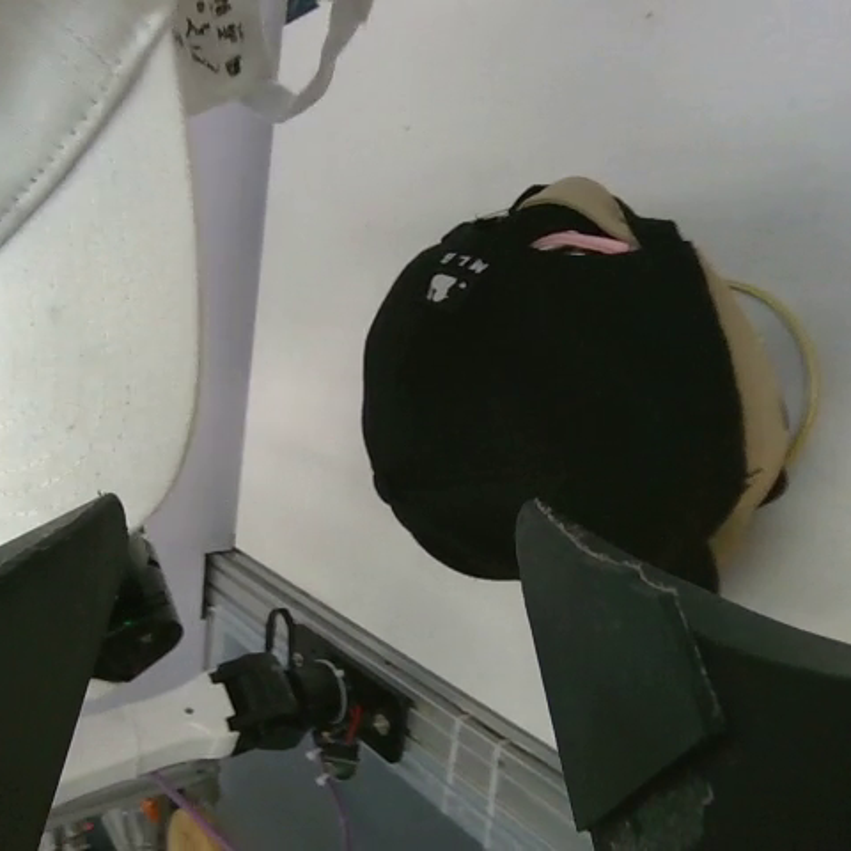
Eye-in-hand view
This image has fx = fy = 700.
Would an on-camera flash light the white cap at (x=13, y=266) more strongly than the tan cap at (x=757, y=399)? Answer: yes
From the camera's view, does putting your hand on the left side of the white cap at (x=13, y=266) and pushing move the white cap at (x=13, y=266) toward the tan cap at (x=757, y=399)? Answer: yes
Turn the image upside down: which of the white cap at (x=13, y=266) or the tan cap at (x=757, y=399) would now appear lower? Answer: the white cap
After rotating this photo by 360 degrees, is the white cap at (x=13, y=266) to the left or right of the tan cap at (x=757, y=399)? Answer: left
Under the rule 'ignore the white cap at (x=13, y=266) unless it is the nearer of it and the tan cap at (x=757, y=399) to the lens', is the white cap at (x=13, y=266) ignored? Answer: no
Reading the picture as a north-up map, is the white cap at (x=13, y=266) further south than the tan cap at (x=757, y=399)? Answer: no
